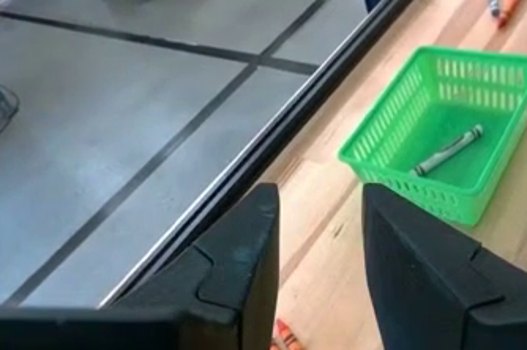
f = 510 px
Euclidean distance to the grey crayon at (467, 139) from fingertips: 355 mm
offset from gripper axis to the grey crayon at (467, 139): right: 148 mm, down: 107 mm
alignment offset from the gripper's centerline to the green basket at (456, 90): right: 151 mm, down: 78 mm
